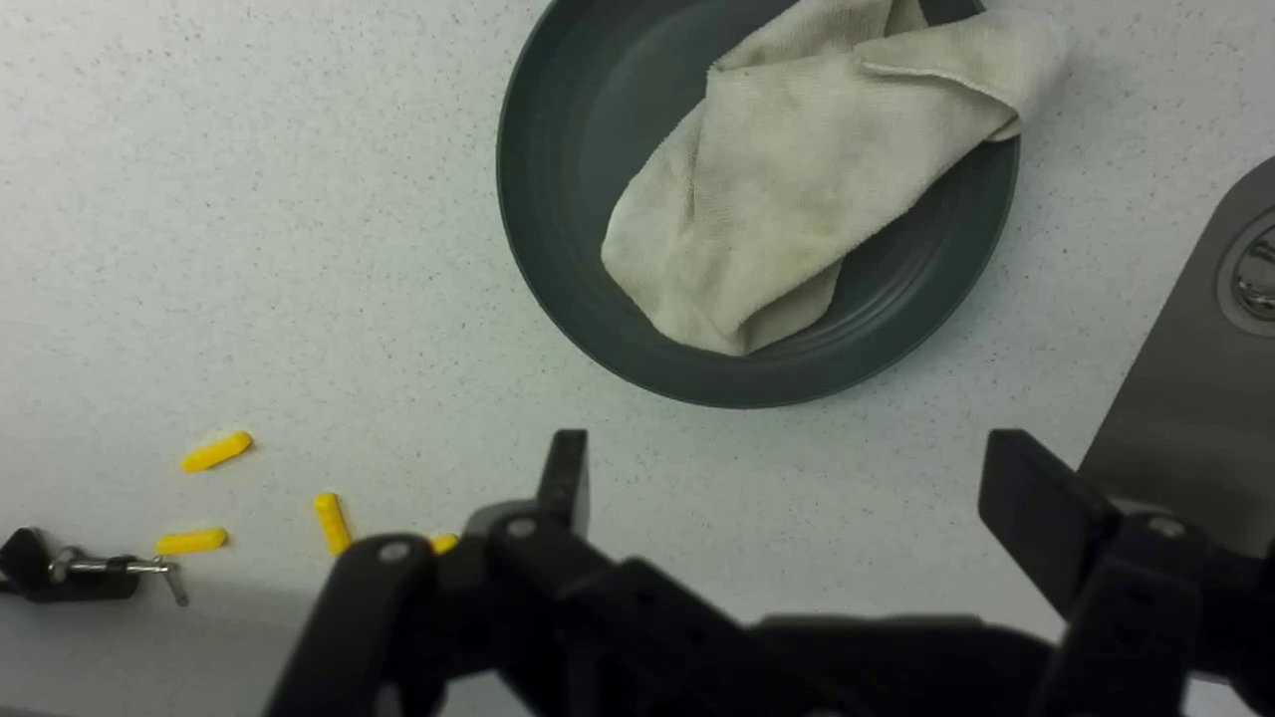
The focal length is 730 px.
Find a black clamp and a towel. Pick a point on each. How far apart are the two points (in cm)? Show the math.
Black clamp: at (91, 572), depth ≈ 56.1 cm
Towel: at (797, 179), depth ≈ 37.4 cm
Gap across the image ≈ 56.3 cm
Depth gap = 56.1 - 37.4 = 18.7 cm
Total distance = sqrt(gap across the image^2 + depth gap^2) = sqrt(56.3^2 + 18.7^2) = 59.3 cm
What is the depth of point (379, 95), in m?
0.386
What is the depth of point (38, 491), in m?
0.545
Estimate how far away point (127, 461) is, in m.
0.524
